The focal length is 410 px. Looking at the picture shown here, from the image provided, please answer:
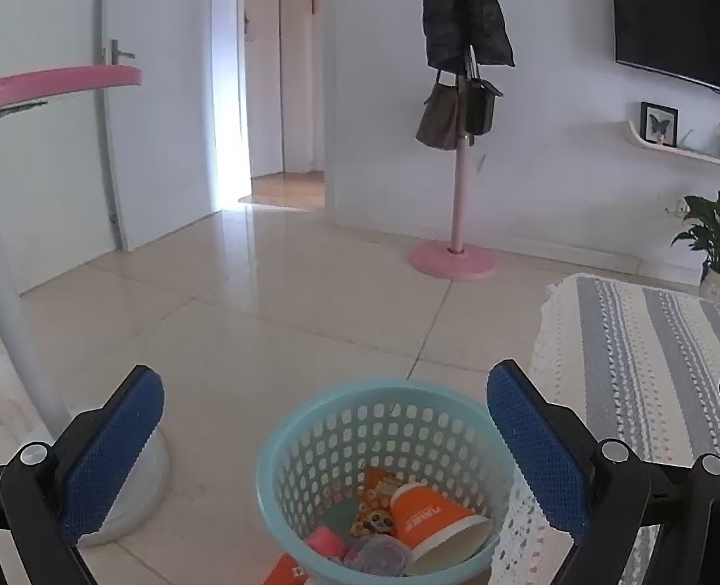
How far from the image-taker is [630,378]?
37.6cm

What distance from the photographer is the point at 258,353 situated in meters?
1.091

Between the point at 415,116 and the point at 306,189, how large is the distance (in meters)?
1.357

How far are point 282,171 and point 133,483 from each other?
10.538 feet

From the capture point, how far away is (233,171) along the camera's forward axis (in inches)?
96.81

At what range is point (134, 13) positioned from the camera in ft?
4.384

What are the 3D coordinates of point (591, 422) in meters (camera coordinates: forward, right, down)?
(0.327, 0.221, 0.127)

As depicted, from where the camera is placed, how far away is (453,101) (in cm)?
131.8

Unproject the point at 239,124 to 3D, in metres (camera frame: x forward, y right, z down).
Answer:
(2.435, -0.786, -1.103)

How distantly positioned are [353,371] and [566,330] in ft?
2.104

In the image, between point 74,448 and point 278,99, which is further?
point 278,99

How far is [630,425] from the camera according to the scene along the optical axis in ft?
1.031

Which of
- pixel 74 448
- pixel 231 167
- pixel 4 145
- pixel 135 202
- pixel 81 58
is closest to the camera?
pixel 74 448

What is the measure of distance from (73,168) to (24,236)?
37.9cm

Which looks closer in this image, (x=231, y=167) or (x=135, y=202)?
(x=135, y=202)

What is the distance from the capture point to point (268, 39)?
9.300 ft

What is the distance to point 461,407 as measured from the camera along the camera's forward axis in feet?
1.489

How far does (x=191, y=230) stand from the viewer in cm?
201.4

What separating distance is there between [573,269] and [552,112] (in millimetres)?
684

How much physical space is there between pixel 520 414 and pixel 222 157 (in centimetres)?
254.0

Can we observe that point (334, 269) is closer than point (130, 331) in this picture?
No

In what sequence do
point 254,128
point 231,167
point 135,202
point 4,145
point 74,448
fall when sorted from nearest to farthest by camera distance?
point 74,448
point 4,145
point 135,202
point 231,167
point 254,128

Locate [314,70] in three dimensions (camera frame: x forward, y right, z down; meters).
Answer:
(3.014, -0.359, -1.850)
